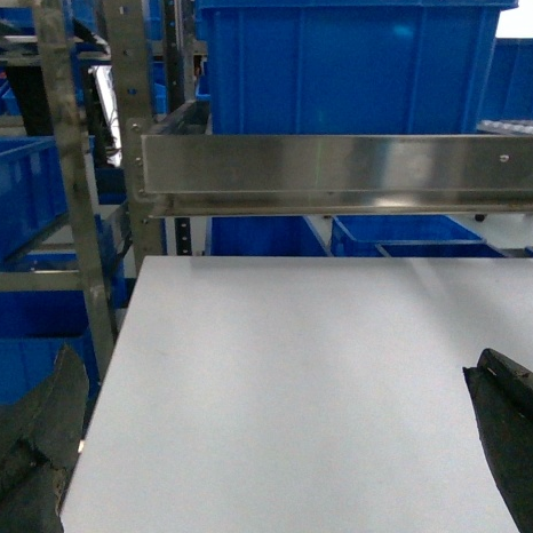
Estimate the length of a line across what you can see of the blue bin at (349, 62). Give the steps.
Physical size: about 32.6 cm
Endpoints: (212, 62), (490, 62)
Size in the image = 490 - 212 = 278 px
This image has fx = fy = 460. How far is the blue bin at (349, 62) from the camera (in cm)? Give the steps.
Depth = focal length * physical size / size in the image = 460 * 32.6 / 278 = 53.9 cm
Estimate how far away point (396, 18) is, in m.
0.511
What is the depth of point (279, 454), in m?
0.381
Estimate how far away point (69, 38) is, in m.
0.587
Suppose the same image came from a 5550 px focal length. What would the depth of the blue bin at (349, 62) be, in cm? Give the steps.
Depth = focal length * physical size / size in the image = 5550 * 32.6 / 278 = 650.8 cm
